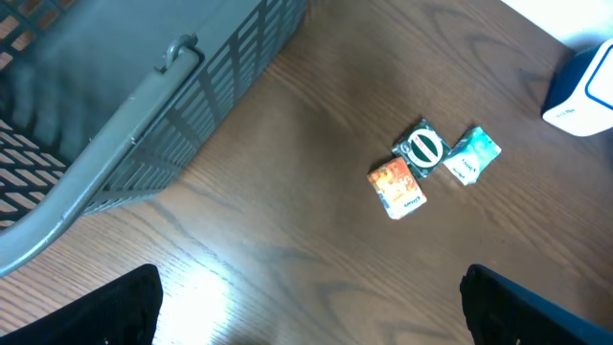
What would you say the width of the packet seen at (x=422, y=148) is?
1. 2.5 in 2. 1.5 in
1
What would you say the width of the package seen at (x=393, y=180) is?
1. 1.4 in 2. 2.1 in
2
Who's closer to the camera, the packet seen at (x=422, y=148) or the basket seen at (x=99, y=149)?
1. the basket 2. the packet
1
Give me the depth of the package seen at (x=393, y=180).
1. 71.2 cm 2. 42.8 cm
2
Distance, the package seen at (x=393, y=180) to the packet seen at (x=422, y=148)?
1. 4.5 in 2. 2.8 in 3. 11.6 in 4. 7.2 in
2
